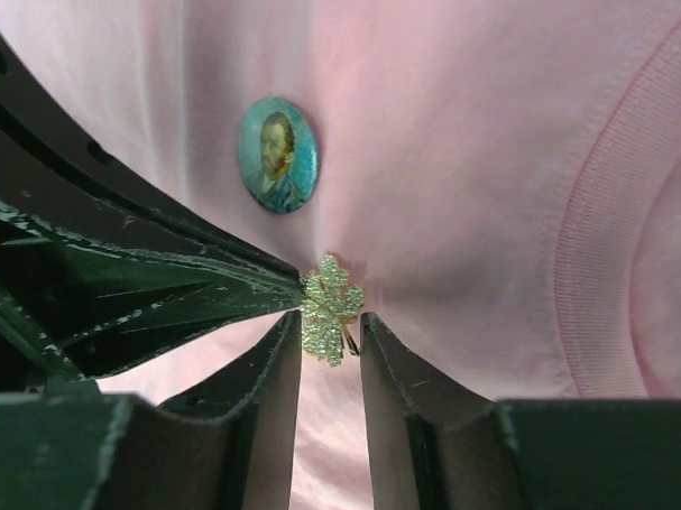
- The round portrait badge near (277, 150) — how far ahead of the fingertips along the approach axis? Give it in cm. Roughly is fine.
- ~5 cm
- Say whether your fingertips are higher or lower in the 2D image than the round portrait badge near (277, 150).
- Lower
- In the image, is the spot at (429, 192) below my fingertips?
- No
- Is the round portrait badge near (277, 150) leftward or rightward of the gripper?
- Left
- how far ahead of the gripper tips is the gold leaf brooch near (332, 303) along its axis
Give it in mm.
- ~9 mm
